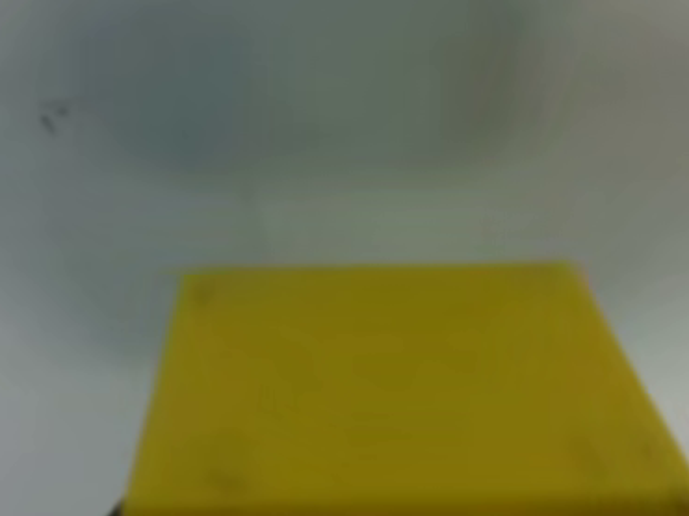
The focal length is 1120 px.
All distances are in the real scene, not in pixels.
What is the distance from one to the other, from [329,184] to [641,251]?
0.040 meters

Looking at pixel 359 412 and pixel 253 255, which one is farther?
pixel 253 255

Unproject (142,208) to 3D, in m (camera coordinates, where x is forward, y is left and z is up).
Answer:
(0.136, 0.024, 0.006)

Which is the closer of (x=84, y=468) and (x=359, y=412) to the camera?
(x=359, y=412)

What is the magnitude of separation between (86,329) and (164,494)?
2.64 inches

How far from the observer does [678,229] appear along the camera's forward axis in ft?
0.456

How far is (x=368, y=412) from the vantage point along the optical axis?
0.094 metres

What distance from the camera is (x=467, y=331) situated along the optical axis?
0.108 metres

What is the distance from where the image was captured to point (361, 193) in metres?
0.136

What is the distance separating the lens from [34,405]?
0.487 feet

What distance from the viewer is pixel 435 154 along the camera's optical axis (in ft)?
0.439

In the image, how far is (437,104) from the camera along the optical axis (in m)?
0.131

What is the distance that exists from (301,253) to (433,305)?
31 millimetres

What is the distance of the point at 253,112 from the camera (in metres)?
0.130

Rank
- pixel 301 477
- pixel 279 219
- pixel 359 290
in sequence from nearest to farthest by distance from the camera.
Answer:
pixel 301 477
pixel 359 290
pixel 279 219

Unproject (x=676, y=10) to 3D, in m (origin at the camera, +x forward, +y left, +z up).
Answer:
(0.126, -0.037, 0.028)

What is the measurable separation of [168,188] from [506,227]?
1.63 inches

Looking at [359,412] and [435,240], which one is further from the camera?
[435,240]

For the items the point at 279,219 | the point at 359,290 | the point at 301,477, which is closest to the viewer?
the point at 301,477

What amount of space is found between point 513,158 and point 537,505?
2.30 inches

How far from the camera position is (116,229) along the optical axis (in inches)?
5.41

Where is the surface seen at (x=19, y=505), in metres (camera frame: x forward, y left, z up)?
(0.155, 0.044, -0.034)
